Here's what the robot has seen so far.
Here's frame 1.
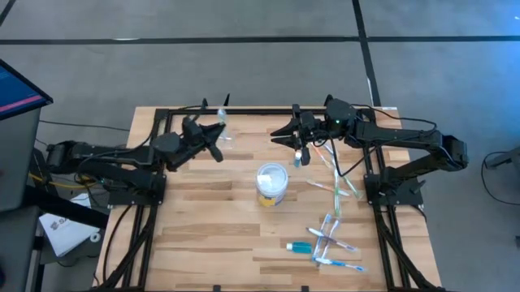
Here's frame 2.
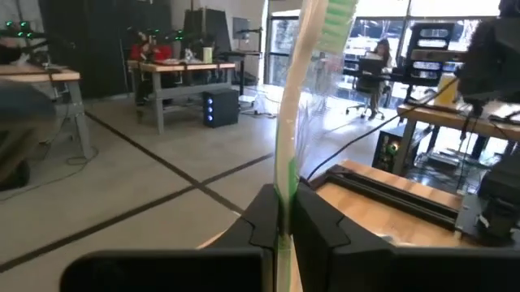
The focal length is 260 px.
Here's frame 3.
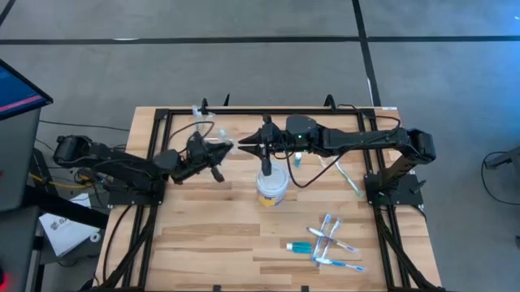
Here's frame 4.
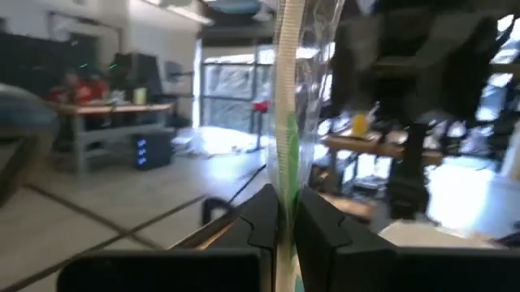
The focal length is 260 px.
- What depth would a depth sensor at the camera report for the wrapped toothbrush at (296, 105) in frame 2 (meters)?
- 0.08 m
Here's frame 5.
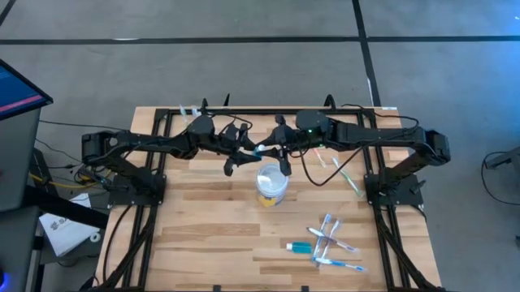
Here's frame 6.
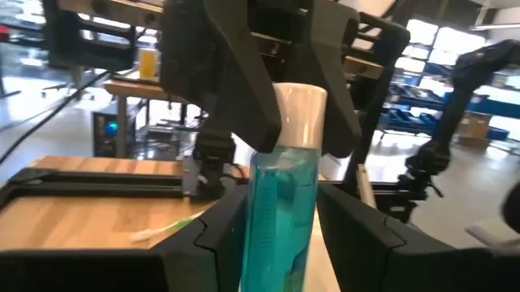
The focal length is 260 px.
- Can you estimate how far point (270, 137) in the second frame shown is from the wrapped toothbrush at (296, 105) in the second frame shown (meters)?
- 3.34 m
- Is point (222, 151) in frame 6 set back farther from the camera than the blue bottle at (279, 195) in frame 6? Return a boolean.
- true
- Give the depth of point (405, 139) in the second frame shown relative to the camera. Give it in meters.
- 1.74 m
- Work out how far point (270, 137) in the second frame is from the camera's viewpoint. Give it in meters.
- 3.42 m
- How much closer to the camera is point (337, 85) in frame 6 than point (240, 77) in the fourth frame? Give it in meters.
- 4.72 m
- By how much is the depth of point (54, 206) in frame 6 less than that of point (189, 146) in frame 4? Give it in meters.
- 4.12 m
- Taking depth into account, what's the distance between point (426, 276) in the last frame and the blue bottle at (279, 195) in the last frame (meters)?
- 0.04 m
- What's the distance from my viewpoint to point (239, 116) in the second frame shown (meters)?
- 4.27 m
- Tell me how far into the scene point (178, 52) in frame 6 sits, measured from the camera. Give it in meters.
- 0.12 m
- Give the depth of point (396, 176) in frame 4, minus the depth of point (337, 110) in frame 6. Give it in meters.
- 0.48 m
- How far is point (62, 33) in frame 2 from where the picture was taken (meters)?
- 3.71 m
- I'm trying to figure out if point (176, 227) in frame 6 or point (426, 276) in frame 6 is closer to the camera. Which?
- point (426, 276) in frame 6
